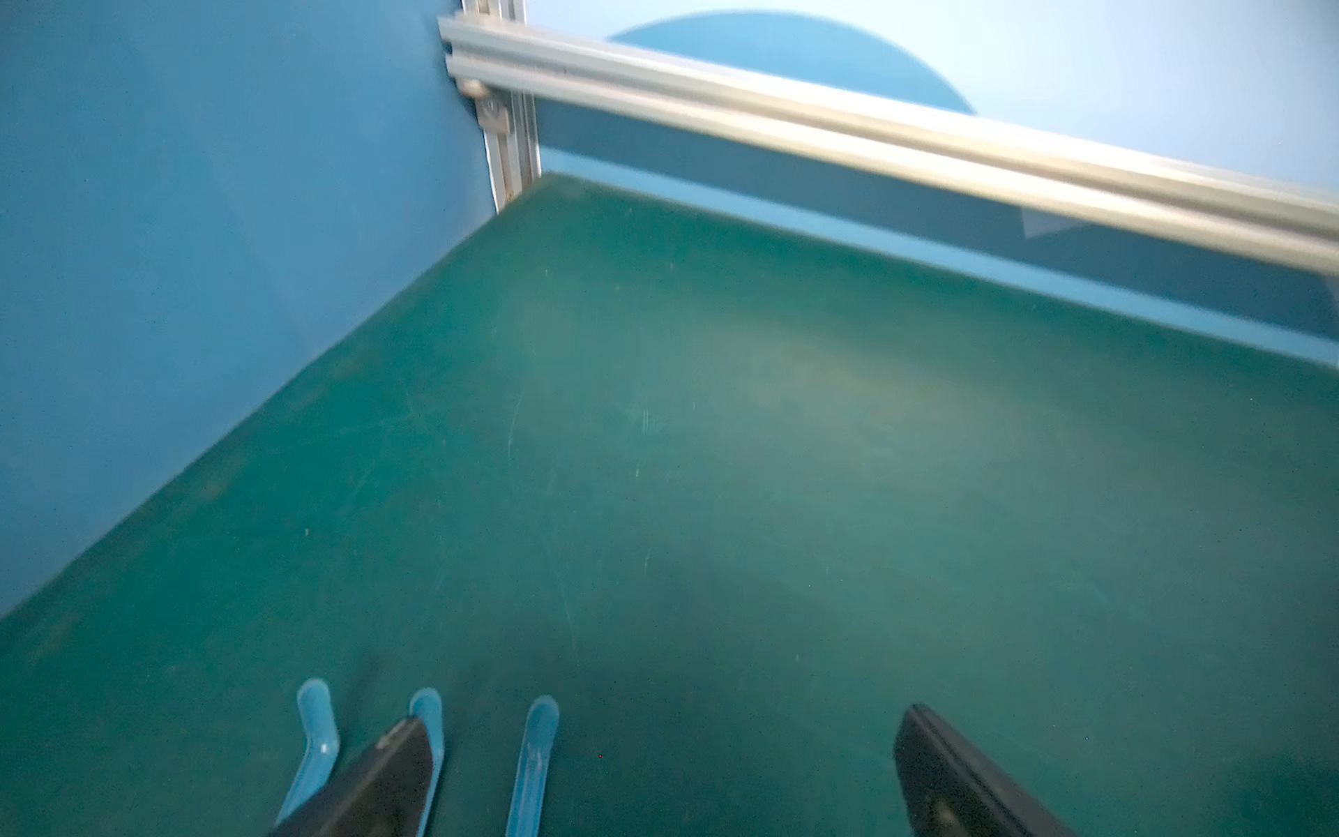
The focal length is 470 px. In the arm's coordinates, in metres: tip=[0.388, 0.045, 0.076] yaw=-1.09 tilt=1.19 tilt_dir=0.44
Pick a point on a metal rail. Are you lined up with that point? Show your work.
Metal rail: pixel (1155, 196)
Going straight down, the gripper lands at: (637, 765)
Gap right in the image ≈ 0.308 m
Gap up in the image ≈ 0.275 m
Image right, in the arm's axes = (cos(yaw), sin(yaw)) = (cos(-1.09), sin(-1.09)) = (0.462, -0.887)
Image up, in the arm's axes = (-sin(yaw), cos(yaw)) = (0.887, 0.462)
Move = gap right × image right + gap up × image up = 0.308 × (0.462, -0.887) + 0.275 × (0.887, 0.462) = (0.386, -0.146) m
Goal = tip + move = (0.388, 0.045) + (0.386, -0.146) = (0.774, -0.101) m
Distance to move = √(0.386² + (-0.146)²) = 0.413 m
Lined up (within 0.02 m)? 0.413 ≥ 0.02, so no
